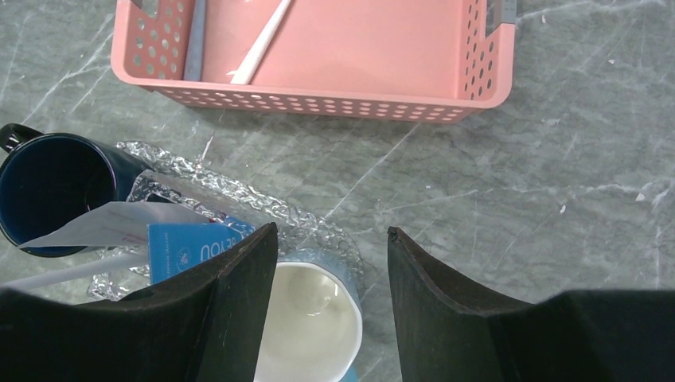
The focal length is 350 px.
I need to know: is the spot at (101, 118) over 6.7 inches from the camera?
yes

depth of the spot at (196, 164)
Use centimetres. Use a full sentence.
The spot at (196, 164) lies at roughly 33.3 centimetres from the camera.

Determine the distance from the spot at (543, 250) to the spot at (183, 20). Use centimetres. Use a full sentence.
From the spot at (543, 250) to the spot at (183, 20) it is 40.4 centimetres.

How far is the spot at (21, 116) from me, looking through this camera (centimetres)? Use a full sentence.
The estimated depth of the spot at (21, 116) from the camera is 33.9 centimetres.

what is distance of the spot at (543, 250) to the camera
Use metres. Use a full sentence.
The range from the camera to the spot at (543, 250) is 0.322 metres.

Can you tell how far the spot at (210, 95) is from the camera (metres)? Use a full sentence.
The distance between the lens and the spot at (210, 95) is 0.287 metres.

